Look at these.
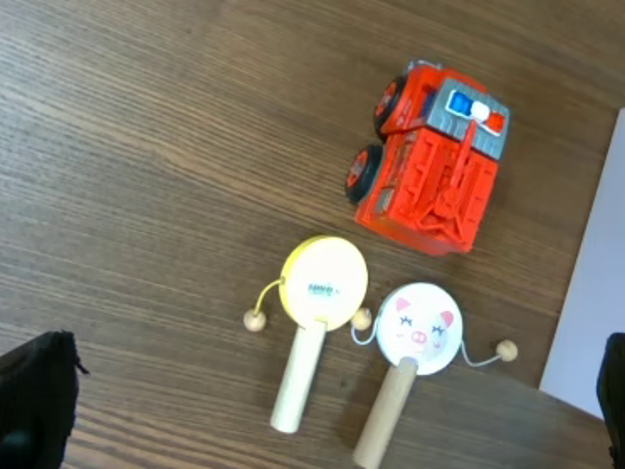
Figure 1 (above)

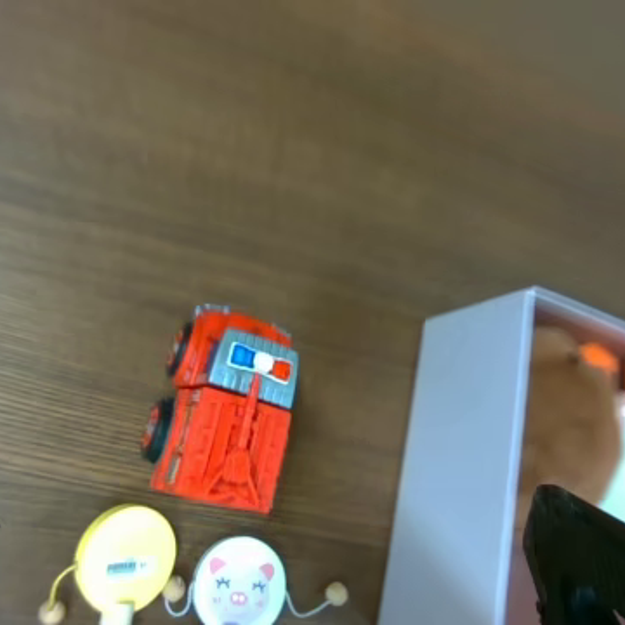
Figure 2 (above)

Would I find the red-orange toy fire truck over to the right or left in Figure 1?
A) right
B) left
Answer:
A) right
